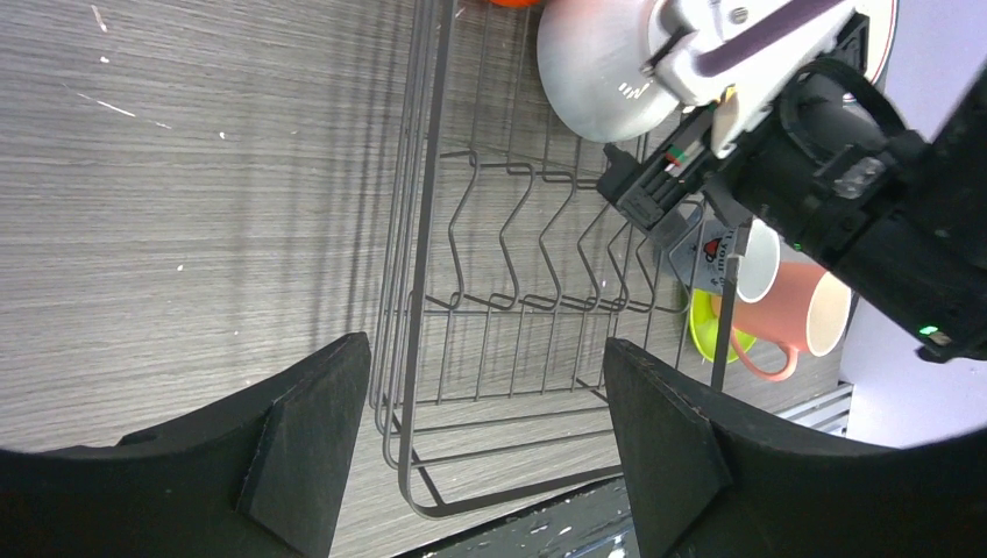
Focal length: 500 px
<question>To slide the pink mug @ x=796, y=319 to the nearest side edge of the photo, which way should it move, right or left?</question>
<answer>right</answer>
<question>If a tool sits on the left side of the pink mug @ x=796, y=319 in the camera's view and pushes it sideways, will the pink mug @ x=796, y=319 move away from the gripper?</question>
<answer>yes</answer>
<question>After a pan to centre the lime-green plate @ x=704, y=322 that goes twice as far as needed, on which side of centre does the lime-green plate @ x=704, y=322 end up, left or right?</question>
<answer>left</answer>
